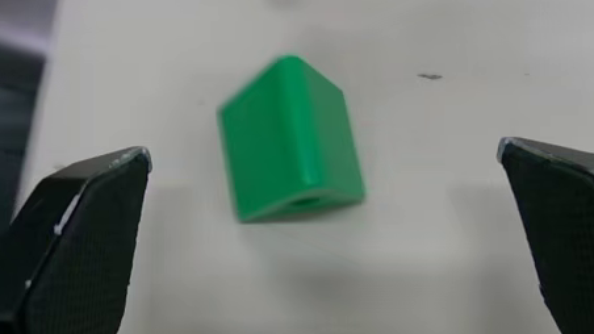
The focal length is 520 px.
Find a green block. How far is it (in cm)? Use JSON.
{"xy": [287, 138], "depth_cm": 10.5}
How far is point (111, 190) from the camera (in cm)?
8.0
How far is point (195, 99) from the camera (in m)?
0.132
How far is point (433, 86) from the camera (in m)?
0.134
